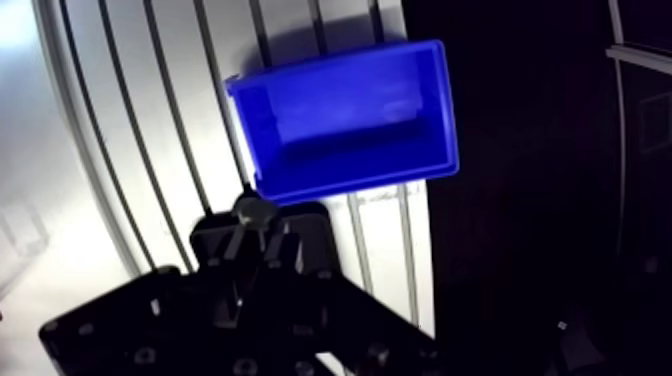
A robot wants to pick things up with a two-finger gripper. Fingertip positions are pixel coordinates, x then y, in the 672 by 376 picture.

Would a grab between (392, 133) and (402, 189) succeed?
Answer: Yes

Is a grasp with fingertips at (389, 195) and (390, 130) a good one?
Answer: Yes

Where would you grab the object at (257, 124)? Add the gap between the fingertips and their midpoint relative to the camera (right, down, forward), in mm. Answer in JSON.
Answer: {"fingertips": [[328, 24], [334, 94]], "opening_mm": 55, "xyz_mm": [-1, -106, 279]}

